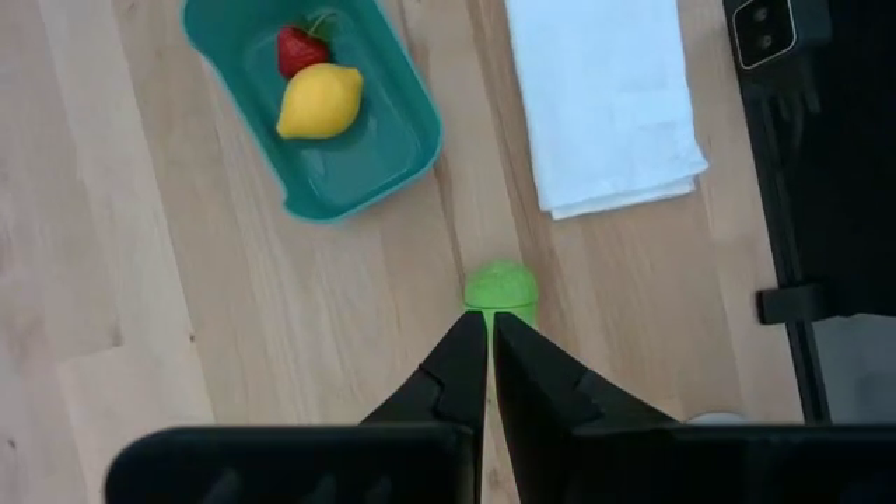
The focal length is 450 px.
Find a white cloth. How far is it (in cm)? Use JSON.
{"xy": [598, 51], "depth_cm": 30.8}
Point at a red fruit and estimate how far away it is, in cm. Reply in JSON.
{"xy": [303, 51], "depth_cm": 27.8}
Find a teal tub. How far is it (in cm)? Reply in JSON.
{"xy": [340, 172], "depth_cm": 30.9}
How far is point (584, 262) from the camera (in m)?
0.323
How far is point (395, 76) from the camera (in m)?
0.289
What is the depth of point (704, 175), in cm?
32.6
